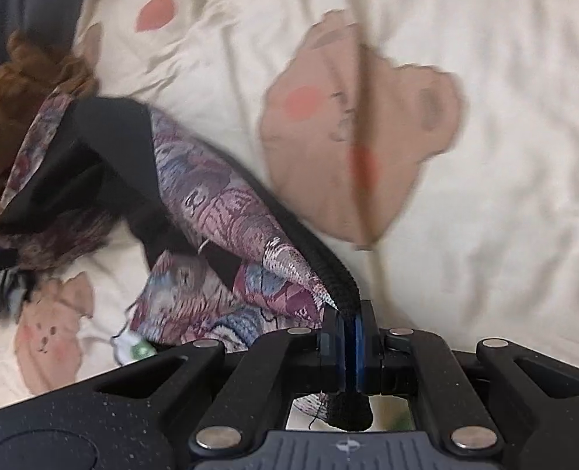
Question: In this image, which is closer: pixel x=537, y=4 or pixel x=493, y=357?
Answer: It's pixel x=493, y=357.

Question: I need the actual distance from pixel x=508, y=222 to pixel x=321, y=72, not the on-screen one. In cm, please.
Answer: Somewhere around 21.1 centimetres.

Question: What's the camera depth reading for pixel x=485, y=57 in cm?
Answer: I'd estimate 28.8 centimetres.

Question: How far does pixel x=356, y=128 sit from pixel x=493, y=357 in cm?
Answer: The distance is about 26.9 centimetres.

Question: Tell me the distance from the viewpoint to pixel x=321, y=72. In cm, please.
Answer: Around 36.6 centimetres.

